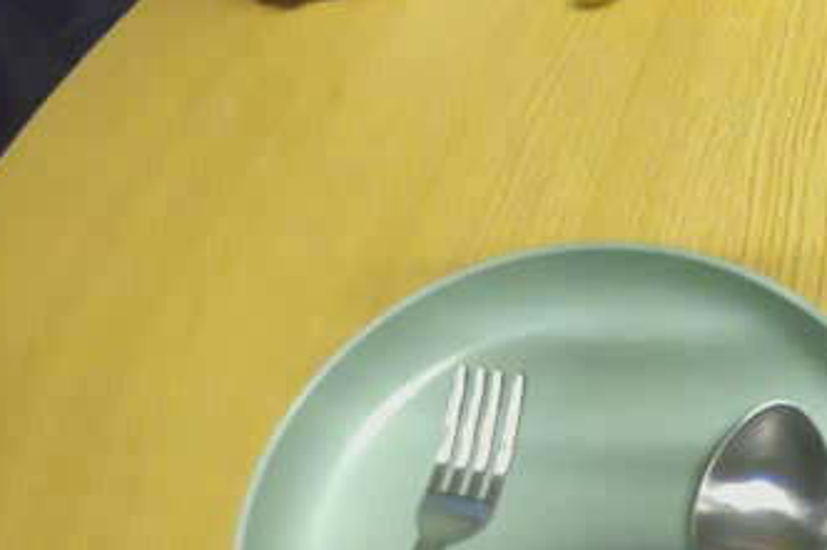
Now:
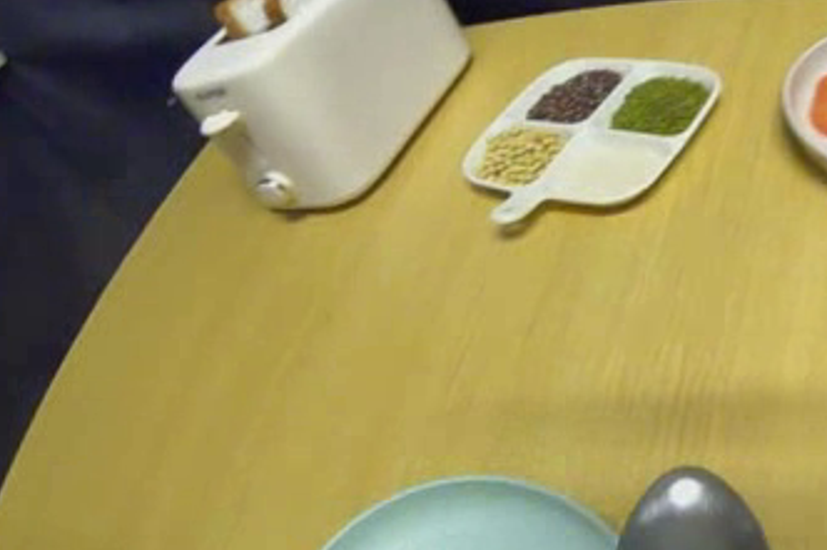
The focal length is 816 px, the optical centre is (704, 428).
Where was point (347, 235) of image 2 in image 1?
[362, 15]
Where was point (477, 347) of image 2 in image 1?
[553, 117]
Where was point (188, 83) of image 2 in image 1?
out of view
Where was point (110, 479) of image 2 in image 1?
[22, 310]
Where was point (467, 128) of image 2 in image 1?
out of view
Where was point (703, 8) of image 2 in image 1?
out of view
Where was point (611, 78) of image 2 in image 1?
out of view
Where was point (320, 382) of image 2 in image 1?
[320, 165]
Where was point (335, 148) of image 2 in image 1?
out of view
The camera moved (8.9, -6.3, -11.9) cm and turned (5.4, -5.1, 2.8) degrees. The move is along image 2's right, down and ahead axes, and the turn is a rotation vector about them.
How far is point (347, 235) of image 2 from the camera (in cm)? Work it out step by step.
Same point in image 1: (362, 15)
Lens distortion: too large to triangulate
Depth by eye ~ 54.5 cm
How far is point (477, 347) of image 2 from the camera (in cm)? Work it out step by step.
Same point in image 1: (553, 117)
Lens distortion: too large to triangulate
Depth by eye ~ 45.5 cm
